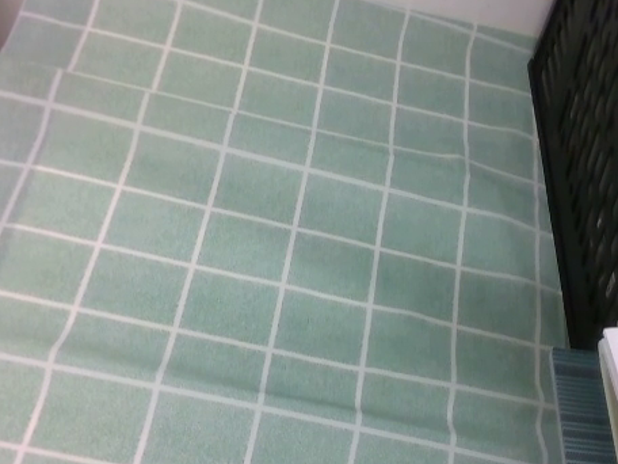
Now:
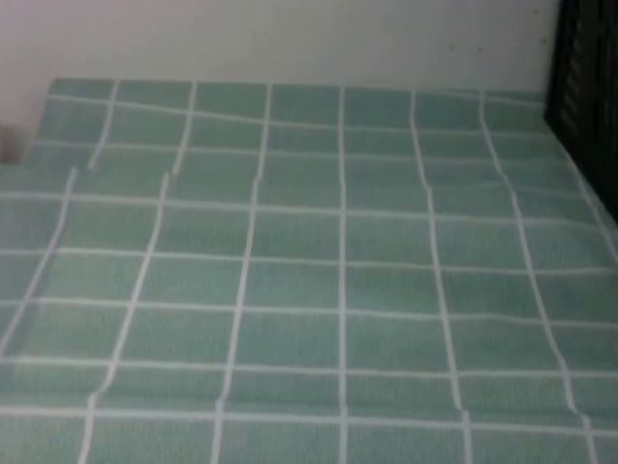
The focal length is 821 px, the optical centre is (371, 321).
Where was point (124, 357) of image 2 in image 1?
[84, 304]
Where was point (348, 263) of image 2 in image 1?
[300, 230]
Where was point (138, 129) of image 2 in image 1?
[128, 15]
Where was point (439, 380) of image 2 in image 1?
[349, 372]
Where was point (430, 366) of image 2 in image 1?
[344, 358]
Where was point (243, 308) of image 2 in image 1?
[196, 266]
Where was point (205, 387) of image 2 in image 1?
[150, 345]
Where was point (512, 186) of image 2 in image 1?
[470, 161]
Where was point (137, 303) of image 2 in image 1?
[103, 244]
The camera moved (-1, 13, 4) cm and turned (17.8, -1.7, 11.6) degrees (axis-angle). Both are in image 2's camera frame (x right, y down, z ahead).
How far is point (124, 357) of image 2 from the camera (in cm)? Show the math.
Same point in image 1: (84, 304)
Lens distortion: small
Without the rotation = (84, 304) rotated by (-17.8, 1.7, -11.6) degrees = (126, 623)
Disparity in y = 623 − 357 = 266 px
Pixels from centre = 623 − 321 = 302 px
Depth = (focal length × move down − pixels from centre × move ahead) / disparity = (821 × 13 − 302 × 4) / 266 = (10673 − 1208) / 266 = 9465 / 266 = 35.6 cm
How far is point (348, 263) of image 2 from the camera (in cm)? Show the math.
Same point in image 1: (300, 230)
Lens distortion: small
Without the rotation = (300, 230) rotated by (-17.8, 1.7, -11.6) degrees = (333, 500)
Disparity in y = 500 − 263 = 237 px
Pixels from centre = 500 − 321 = 179 px
Depth = (focal length × move down − pixels from centre × move ahead) / disparity = (821 × 13 − 179 × 4) / 237 = (10673 − 716) / 237 = 9957 / 237 = 42.0 cm
